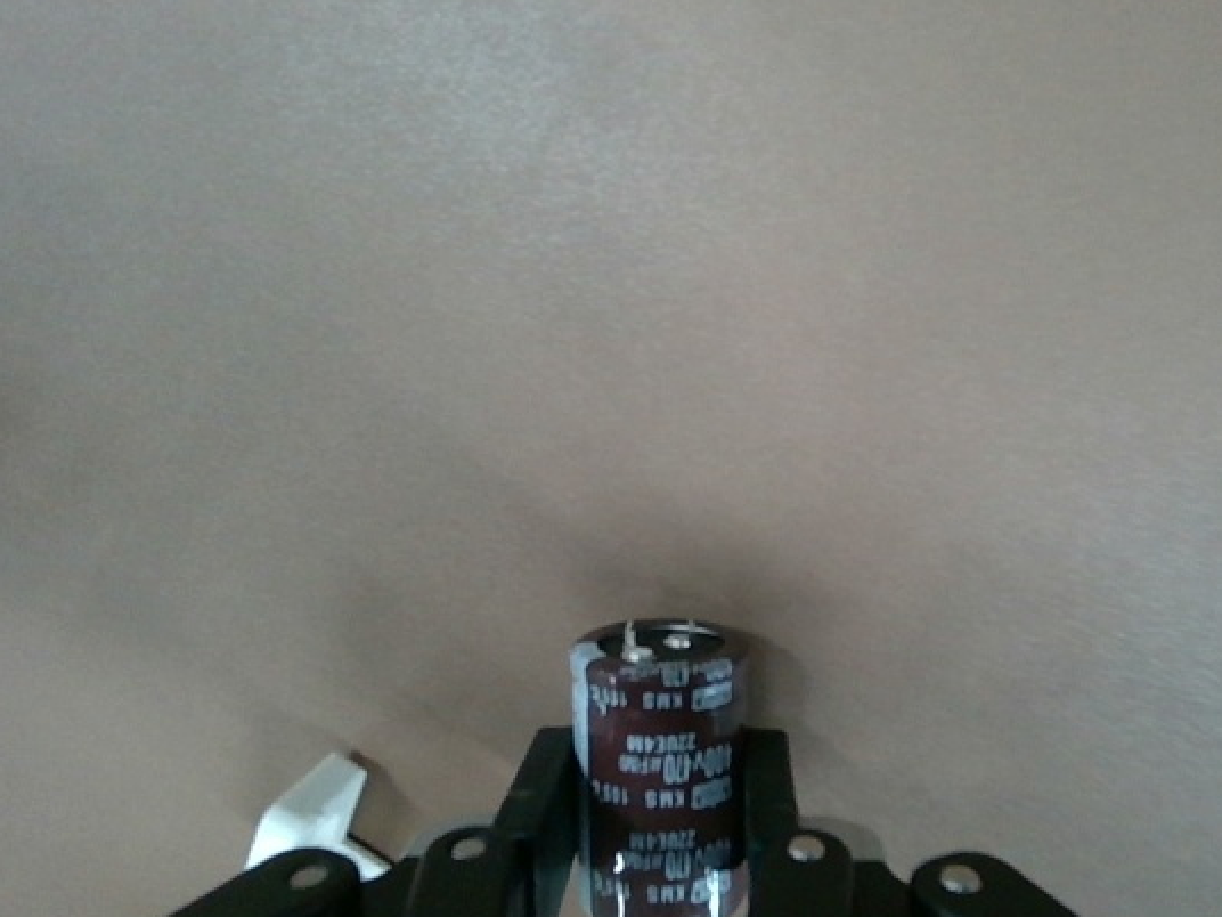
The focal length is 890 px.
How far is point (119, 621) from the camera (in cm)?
17.9
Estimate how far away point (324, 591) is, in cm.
17.4
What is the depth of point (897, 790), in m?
0.168
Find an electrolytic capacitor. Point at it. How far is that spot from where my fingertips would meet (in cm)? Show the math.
Where the fingertips would meet: at (658, 811), depth: about 16.4 cm
Electrolytic capacitor: at (655, 776), depth: about 13.9 cm
Forward = object depth - fingertip depth = 13.9 - 16.4 = -2.5 cm
Right of the fingertips: about 0.1 cm
Down from the fingertips: about -1.5 cm
Straight-line distance = sqrt(forward^2 + right^2 + down^2) = sqrt((-2.5)^2 + 0.1^2 + (-1.5)^2) = 2.9 cm
